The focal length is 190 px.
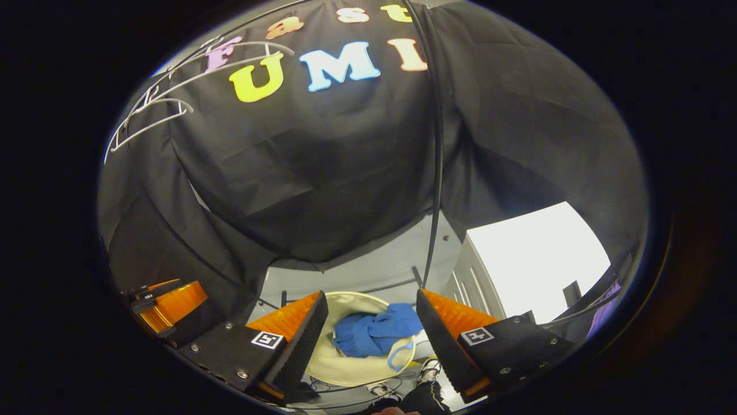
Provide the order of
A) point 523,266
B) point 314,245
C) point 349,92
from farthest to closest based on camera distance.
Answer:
point 314,245 > point 349,92 > point 523,266

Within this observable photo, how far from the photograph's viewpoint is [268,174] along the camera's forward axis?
2.591 feet

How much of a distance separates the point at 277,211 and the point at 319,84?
2.462 ft

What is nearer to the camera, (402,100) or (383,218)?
(402,100)

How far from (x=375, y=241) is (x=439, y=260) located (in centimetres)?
45.6

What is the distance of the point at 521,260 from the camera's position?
0.345 meters

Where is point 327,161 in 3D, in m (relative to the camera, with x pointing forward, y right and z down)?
(0.822, -0.197, -0.271)

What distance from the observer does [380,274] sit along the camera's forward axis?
43.88 inches

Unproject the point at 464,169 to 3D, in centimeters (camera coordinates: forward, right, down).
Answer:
(103.0, 59.5, -30.2)

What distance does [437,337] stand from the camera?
90 millimetres

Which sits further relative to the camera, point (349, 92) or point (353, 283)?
point (353, 283)

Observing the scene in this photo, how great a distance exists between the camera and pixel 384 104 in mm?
751

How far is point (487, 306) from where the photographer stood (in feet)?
1.159

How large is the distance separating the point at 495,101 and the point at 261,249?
156.1 cm

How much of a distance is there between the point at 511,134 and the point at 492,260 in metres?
0.629

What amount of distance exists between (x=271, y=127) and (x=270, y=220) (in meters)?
0.548

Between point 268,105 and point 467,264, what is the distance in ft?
3.540

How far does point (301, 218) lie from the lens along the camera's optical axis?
0.951 meters

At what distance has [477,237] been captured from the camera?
44.9cm

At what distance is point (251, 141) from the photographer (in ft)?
2.244

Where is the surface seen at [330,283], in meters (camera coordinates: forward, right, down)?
(1.133, -0.265, 0.540)

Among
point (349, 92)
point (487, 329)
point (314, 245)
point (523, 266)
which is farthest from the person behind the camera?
point (314, 245)

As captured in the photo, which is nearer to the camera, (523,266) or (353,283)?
(523,266)
